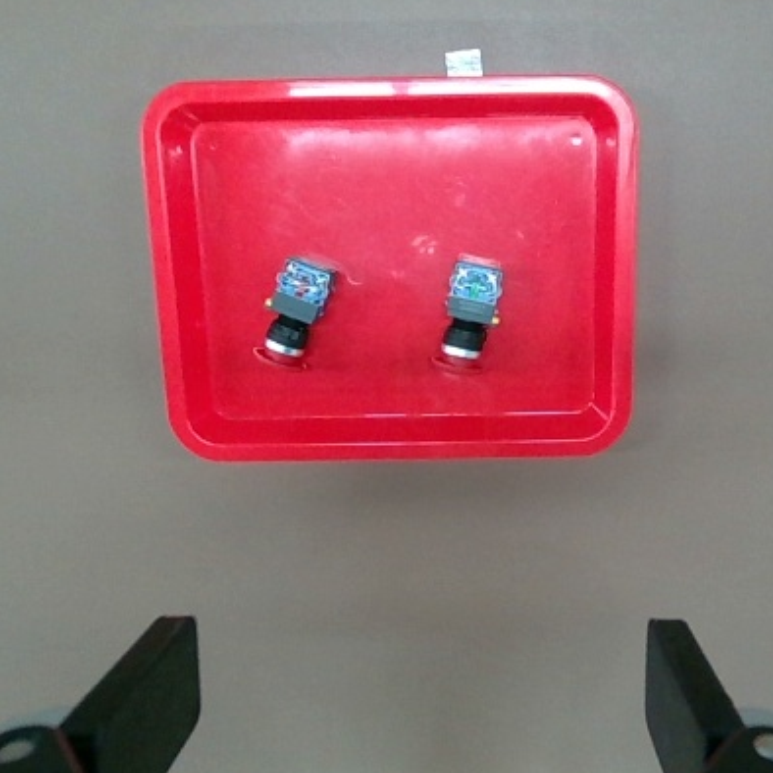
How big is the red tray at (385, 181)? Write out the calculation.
Physical span ≈ 33.0 cm
Edges: (155, 272), (634, 265)
Span in the image = √((634 - 155)² + (272 - 265)²) = 479 px
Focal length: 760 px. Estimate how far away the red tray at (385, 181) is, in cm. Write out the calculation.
Depth = focal length · physical span / span in the image = 760 · 33.0 / 479 = 52.4 cm
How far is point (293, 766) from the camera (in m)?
0.631
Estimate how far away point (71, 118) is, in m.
0.526
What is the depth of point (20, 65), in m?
0.519
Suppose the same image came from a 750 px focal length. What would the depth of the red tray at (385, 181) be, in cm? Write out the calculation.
Depth = focal length · physical span / span in the image = 750 · 33.0 / 479 = 51.7 cm
